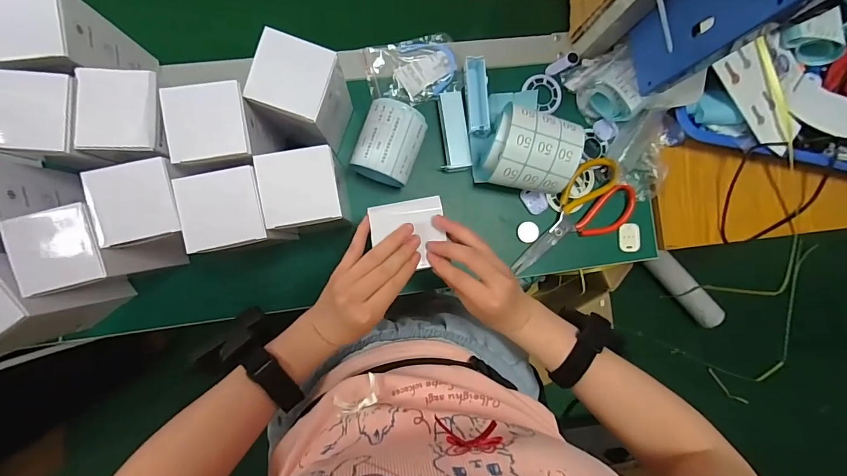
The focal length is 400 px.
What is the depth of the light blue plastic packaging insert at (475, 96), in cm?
54.8
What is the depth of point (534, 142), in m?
0.485
